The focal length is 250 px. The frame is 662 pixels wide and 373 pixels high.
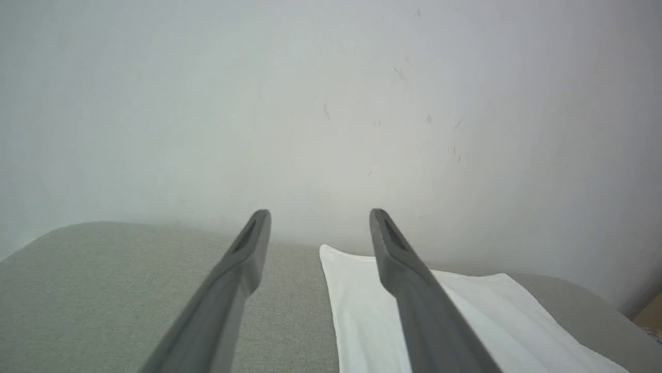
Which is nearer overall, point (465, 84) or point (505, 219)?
point (465, 84)

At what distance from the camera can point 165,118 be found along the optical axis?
0.462 m

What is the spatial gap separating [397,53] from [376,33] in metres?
0.048

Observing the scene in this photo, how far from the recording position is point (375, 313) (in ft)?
1.063

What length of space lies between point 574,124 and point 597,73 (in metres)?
0.102

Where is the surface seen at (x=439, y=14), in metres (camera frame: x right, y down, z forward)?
(0.186, -0.279, 0.423)

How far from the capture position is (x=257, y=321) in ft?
0.916

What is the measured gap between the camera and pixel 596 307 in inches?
18.07

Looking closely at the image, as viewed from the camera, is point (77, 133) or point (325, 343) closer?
point (325, 343)

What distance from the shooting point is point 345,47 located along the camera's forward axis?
43.3 centimetres

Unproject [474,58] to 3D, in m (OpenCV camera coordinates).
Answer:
(0.259, -0.216, 0.450)

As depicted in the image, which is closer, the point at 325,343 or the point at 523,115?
the point at 325,343

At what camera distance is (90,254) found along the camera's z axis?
1.062ft

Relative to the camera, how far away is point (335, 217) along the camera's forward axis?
1.835 feet

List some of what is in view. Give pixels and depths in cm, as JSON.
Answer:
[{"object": "garment", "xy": [517, 320], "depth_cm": 35.8}, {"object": "wall", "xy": [311, 103], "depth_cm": 46.4}]

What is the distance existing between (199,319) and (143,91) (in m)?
0.519

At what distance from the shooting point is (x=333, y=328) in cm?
29.1

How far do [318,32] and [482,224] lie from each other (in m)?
0.536
